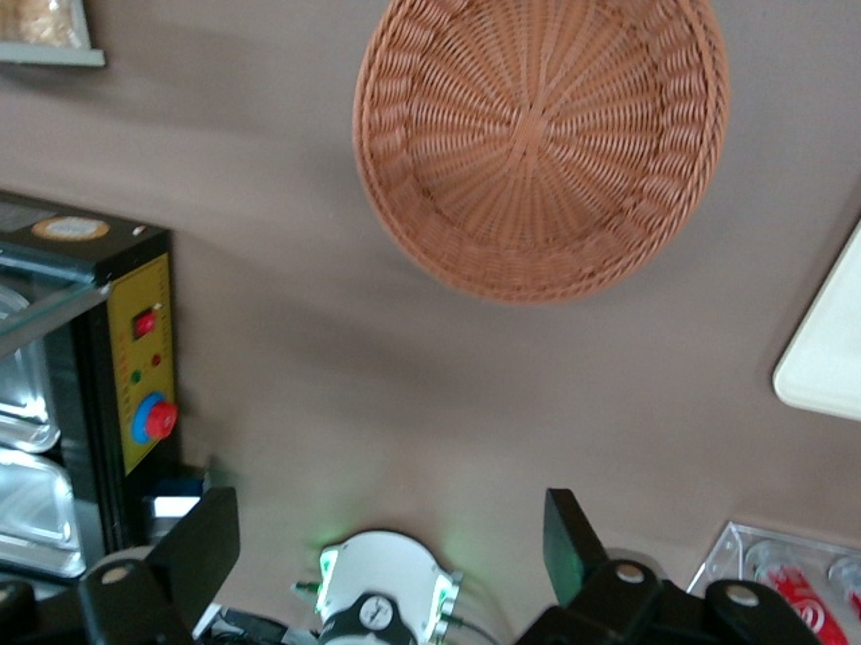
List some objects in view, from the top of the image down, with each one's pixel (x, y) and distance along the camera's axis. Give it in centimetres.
- round wicker basket: [517, 151]; 46.3 cm
- white tray: [819, 371]; 52.8 cm
- black yellow toy oven: [88, 389]; 49.3 cm
- silver metal tray: [26, 401]; 54.3 cm
- silver metal tray: [38, 524]; 62.6 cm
- clear plastic container: [740, 551]; 63.8 cm
- red soda bottle: [772, 565]; 60.7 cm

